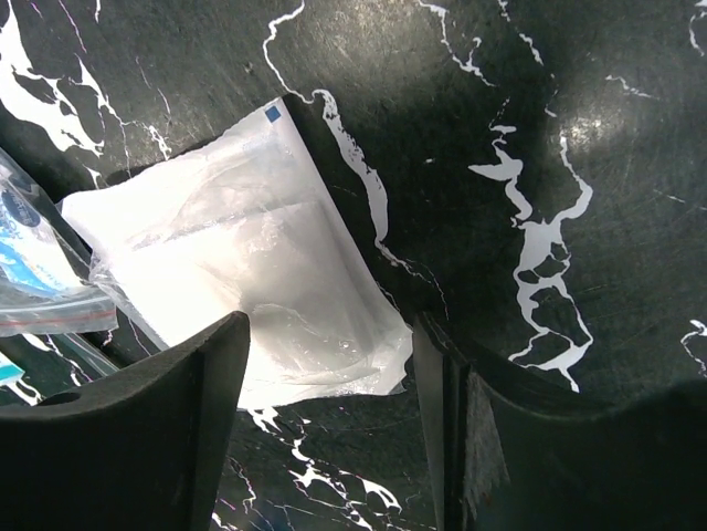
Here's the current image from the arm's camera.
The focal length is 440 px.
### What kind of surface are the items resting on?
A black, marble-patterned surface with white veins

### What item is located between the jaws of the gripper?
A white, translucent plastic packet

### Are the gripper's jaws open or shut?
The gripper's jaws are open.

### Quick one: depth of the point at 481,418 (mm)? Just the number.
78

### For this image, determine the depth of the point at 497,312. Measure in mm. Just the number.
143

### What's the depth of the point at 143,246 in this frame (mm)? Just the number.
139

### How far does the camera sit from the white packet @ 243,256 (mm)? Just the number.
134

